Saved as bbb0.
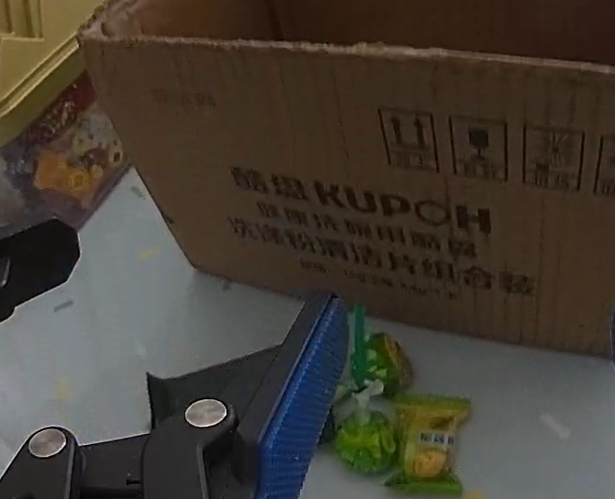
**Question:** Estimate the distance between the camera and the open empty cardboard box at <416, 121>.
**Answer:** Around 6.3 inches

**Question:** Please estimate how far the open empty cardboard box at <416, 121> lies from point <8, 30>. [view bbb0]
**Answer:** Around 11.6 inches

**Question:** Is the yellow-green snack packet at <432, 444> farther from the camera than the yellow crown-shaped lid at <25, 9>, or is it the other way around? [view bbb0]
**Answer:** The yellow crown-shaped lid

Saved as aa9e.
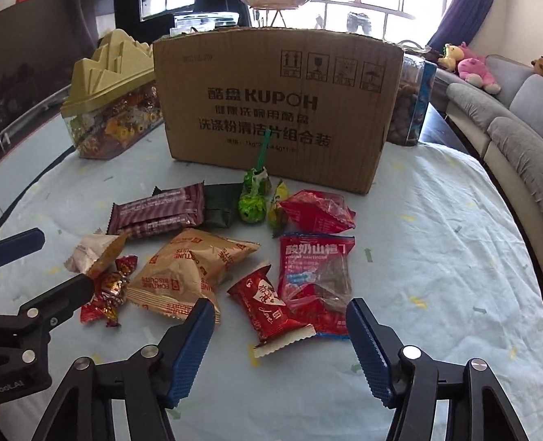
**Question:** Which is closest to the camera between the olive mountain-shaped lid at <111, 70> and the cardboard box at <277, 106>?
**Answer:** The cardboard box

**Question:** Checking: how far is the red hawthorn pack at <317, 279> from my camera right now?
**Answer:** Around 6.2 inches

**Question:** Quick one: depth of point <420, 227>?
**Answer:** Around 8.3 inches

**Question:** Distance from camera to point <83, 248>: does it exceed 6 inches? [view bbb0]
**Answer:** Yes

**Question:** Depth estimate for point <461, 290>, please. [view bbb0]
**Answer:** Around 8.7 inches

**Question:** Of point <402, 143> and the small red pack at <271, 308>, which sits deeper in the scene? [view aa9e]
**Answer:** Point <402, 143>

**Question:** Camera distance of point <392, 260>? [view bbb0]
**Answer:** Around 8.8 inches

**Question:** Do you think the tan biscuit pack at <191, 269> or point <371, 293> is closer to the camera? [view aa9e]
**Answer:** The tan biscuit pack at <191, 269>

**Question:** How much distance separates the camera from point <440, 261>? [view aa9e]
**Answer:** Around 7.1 inches

